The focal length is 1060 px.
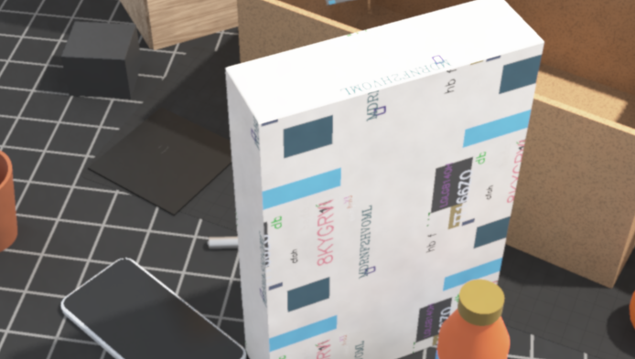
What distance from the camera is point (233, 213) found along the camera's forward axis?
3.206 feet

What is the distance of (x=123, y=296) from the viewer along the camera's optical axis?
0.897 metres

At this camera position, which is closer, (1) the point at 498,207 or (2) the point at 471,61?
(2) the point at 471,61

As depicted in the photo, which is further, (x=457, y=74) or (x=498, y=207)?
(x=498, y=207)

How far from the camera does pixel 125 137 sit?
1.047 metres

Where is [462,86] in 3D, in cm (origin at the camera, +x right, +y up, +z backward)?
(9.2, 5.9, -67.6)

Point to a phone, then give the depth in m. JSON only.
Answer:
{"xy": [154, 333], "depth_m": 0.869}

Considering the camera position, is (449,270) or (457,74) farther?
(449,270)

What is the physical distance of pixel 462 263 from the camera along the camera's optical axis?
809 mm

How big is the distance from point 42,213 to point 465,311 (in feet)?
1.463

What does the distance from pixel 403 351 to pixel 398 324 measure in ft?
0.127

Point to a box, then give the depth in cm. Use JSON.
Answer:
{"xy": [102, 59], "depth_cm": 105.8}

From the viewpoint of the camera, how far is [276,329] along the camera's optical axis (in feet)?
2.513

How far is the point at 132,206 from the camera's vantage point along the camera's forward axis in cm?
98.3

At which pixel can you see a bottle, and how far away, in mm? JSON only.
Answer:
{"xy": [471, 352], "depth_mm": 723}

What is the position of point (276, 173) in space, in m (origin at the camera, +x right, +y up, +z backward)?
(-0.025, 0.004, -0.657)

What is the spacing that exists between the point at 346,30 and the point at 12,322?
37.2 centimetres

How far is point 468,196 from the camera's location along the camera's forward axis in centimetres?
75.6

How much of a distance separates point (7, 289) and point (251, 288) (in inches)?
10.14

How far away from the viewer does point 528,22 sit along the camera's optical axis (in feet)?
3.636
